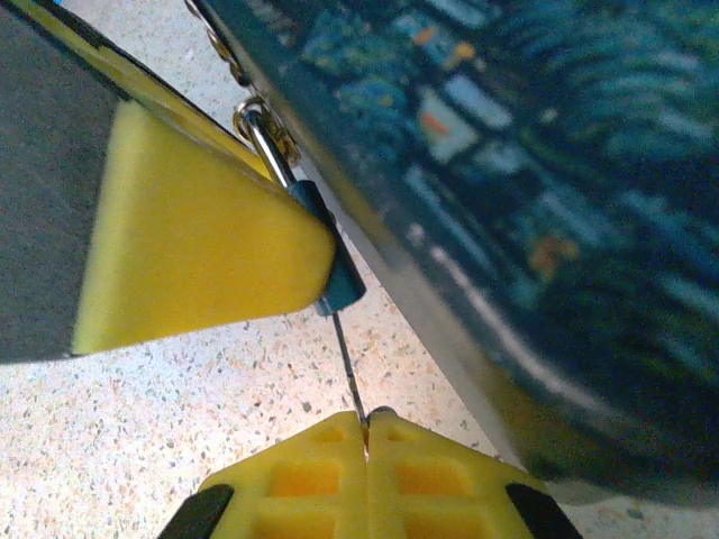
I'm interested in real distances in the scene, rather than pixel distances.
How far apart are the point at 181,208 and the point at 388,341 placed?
0.317 feet

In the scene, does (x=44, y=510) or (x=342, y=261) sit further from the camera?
(x=44, y=510)

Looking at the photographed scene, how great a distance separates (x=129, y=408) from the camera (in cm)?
20.3

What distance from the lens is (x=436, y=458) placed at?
71 millimetres

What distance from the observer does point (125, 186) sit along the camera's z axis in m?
0.056

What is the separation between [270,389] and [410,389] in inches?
2.25

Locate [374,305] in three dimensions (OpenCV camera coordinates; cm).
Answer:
(0.5, 1.1, 15.3)

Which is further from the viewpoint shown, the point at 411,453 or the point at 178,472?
the point at 178,472

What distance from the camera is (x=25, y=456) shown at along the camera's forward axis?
235mm

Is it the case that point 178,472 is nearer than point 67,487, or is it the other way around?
point 178,472

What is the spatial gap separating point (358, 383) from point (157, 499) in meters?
0.102

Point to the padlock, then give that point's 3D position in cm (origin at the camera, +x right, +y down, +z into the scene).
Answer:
[347, 277], at (-0.2, 0.1, 8.1)

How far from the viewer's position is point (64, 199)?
5.6cm

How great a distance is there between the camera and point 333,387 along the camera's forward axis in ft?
0.494

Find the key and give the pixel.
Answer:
[349,376]

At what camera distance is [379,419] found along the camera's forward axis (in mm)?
86

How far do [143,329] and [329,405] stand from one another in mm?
96

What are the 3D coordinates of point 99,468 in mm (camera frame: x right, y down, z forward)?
(-121, 90, 201)

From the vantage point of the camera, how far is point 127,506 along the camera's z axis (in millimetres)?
184
